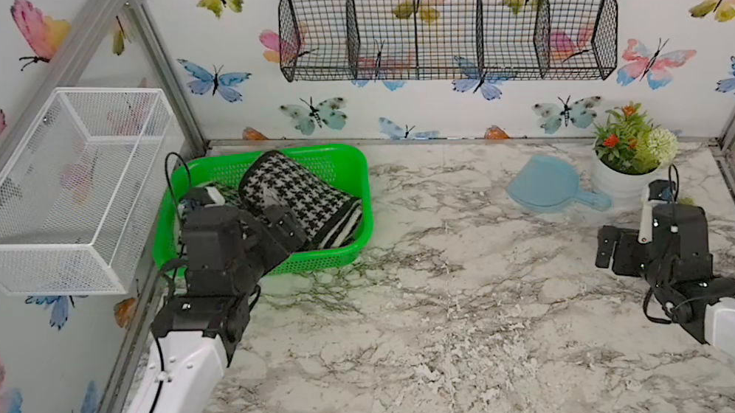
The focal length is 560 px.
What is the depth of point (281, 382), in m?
0.896
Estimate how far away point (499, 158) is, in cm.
121.2
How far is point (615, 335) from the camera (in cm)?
94.3
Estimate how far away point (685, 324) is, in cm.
65.4
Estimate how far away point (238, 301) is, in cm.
60.7
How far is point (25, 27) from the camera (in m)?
0.777
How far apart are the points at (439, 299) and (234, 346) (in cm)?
45.9
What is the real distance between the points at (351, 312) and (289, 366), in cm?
13.4
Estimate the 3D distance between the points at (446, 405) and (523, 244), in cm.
34.1
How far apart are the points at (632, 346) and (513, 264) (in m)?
0.247
